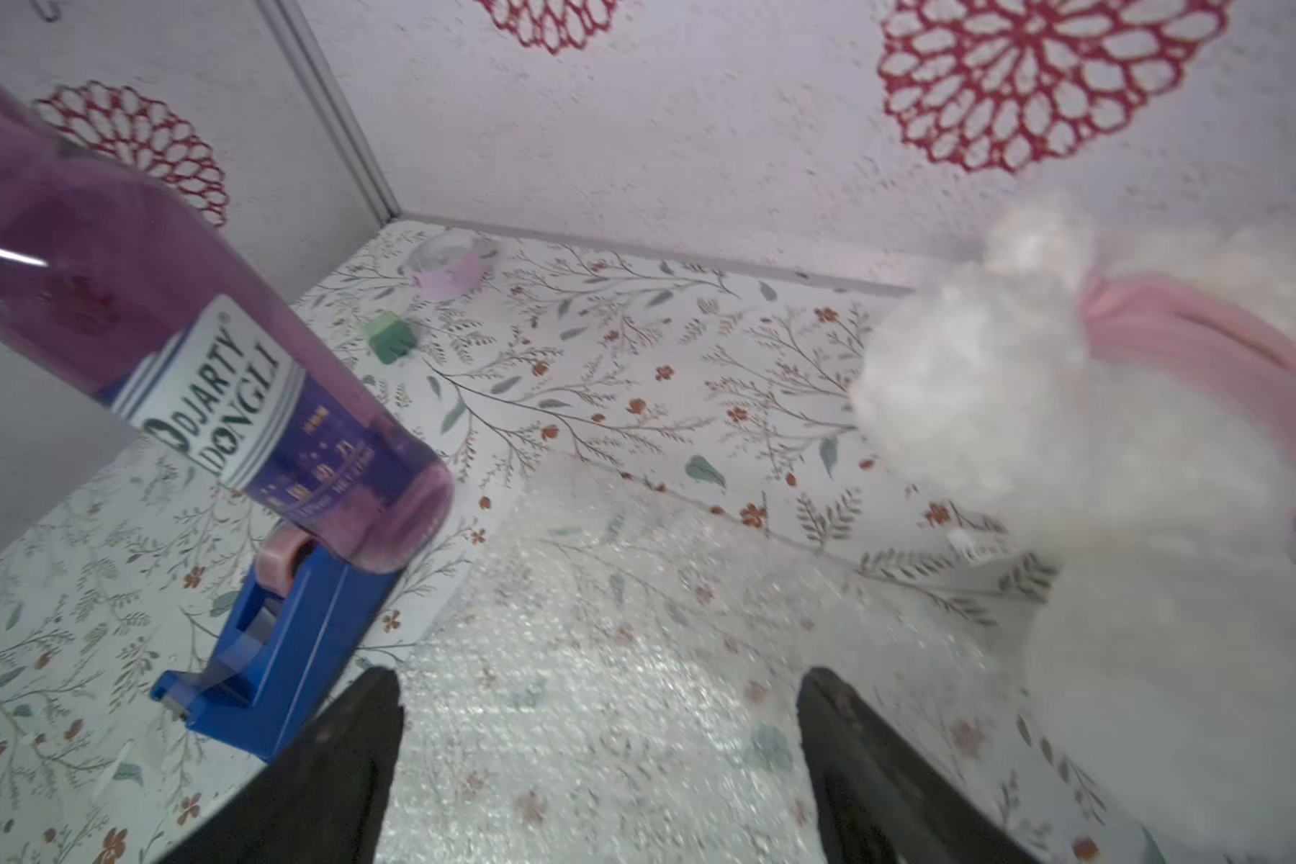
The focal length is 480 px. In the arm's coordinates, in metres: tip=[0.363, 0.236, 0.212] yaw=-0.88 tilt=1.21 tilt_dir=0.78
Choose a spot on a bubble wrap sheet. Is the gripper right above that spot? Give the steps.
Bubble wrap sheet: at (602, 679)
Where the gripper would land: (692, 819)
Offset right in the picture ≈ -0.045 m
Offset up in the picture ≈ 0.060 m
Picture right, in the arm's axes = (cos(yaw), sin(yaw)) = (cos(-0.88), sin(-0.88)) = (0.637, -0.771)
Picture up, in the arm's axes = (-sin(yaw), cos(yaw)) = (0.771, 0.637)
Move = offset right * picture right + offset up * picture up = -0.045 * (0.637, -0.771) + 0.060 * (0.771, 0.637) = (0.018, 0.073) m
Goal = tip + move = (0.363, 0.236) + (0.018, 0.073) = (0.381, 0.309) m
Distance to move = sqrt(0.018^2 + 0.073^2) = 0.075 m
Lined up (within 0.02 m)? 0.075 >= 0.02, so no
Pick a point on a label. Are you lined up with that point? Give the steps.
Label: at (218, 394)
Where the gripper would land: (692, 819)
Offset right in the picture ≈ -0.104 m
Offset up in the picture ≈ 0.069 m
Picture right, in the arm's axes = (cos(yaw), sin(yaw)) = (cos(-0.88), sin(-0.88)) = (0.637, -0.771)
Picture up, in the arm's axes = (-sin(yaw), cos(yaw)) = (0.771, 0.637)
Move = offset right * picture right + offset up * picture up = -0.104 * (0.637, -0.771) + 0.069 * (0.771, 0.637) = (-0.013, 0.124) m
Goal = tip + move = (0.363, 0.236) + (-0.013, 0.124) = (0.350, 0.360) m
Distance to move = sqrt((-0.013)^2 + 0.124^2) = 0.125 m
Lined up (within 0.02 m)? 0.125 >= 0.02, so no
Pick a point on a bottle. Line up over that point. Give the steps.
Bottle: at (83, 265)
Where the gripper would land: (692, 819)
Offset right in the picture ≈ -0.112 m
Offset up in the picture ≈ 0.076 m
Picture right, in the arm's axes = (cos(yaw), sin(yaw)) = (cos(-0.88), sin(-0.88)) = (0.637, -0.771)
Picture up, in the arm's axes = (-sin(yaw), cos(yaw)) = (0.771, 0.637)
Move = offset right * picture right + offset up * picture up = -0.112 * (0.637, -0.771) + 0.076 * (0.771, 0.637) = (-0.013, 0.135) m
Goal = tip + move = (0.363, 0.236) + (-0.013, 0.135) = (0.350, 0.371) m
Distance to move = sqrt((-0.013)^2 + 0.135^2) = 0.136 m
Lined up before the move (within 0.02 m)? 0.136 >= 0.02, so no
